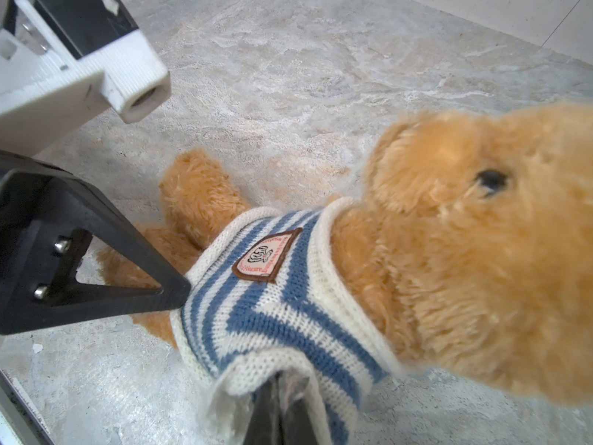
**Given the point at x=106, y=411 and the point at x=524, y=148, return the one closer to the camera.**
point at x=524, y=148

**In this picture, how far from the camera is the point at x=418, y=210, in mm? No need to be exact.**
98

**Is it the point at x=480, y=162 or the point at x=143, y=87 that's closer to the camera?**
point at x=480, y=162

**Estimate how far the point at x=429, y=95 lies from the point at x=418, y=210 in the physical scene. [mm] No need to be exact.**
331

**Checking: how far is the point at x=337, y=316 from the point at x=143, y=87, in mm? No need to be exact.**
131

